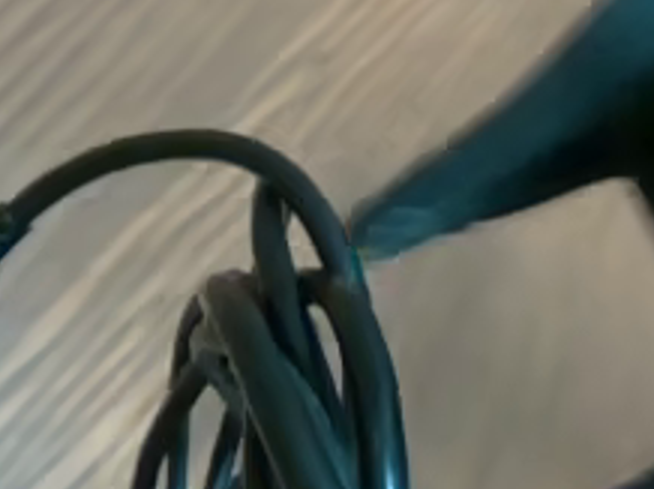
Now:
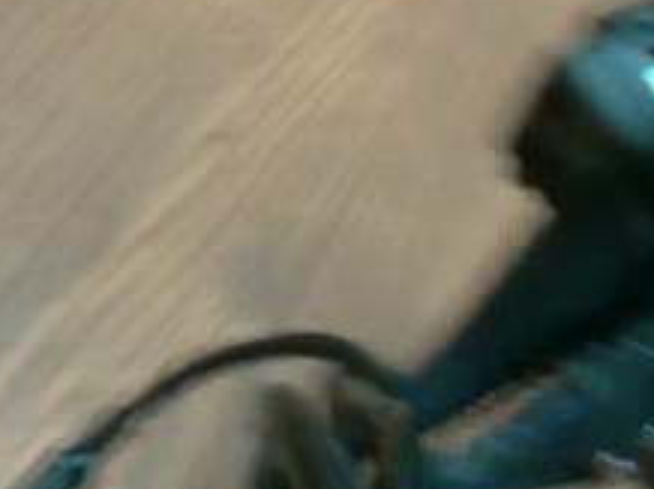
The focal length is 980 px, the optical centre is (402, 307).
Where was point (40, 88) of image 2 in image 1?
out of view
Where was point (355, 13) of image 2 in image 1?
out of view
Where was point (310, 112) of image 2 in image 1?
[403, 37]
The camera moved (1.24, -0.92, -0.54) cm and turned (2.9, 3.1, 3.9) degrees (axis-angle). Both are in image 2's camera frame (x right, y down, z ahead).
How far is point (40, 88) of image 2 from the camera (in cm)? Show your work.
Match in image 1: out of view, so can't triangulate
Depth by eye ≈ 40.2 cm
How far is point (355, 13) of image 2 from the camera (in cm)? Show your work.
Match in image 1: out of view, so can't triangulate
Depth by eye ≈ 55.9 cm
